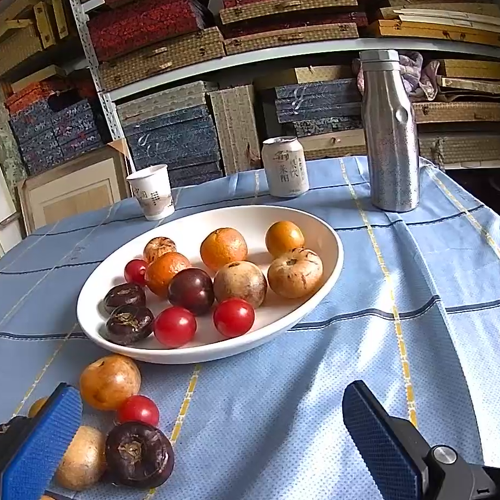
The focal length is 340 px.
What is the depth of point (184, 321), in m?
0.252
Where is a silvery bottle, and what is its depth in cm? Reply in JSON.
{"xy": [388, 113], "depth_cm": 32.4}
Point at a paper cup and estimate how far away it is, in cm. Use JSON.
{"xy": [149, 182], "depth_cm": 52.8}
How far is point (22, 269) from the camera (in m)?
0.552
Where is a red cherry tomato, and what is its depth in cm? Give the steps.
Position in the image: (233, 315)
Edges: (215, 326), (252, 307)
Span in the image = sqrt((252 - 215)^2 + (326 - 307)^2) = 42 px
Physical span: about 3.0 cm
Depth = focal length * physical span / span in the image = 340 * 3.0 / 42 = 24.3 cm
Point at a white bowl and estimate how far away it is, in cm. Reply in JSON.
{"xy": [252, 221], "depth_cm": 40.0}
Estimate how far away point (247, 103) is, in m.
1.218
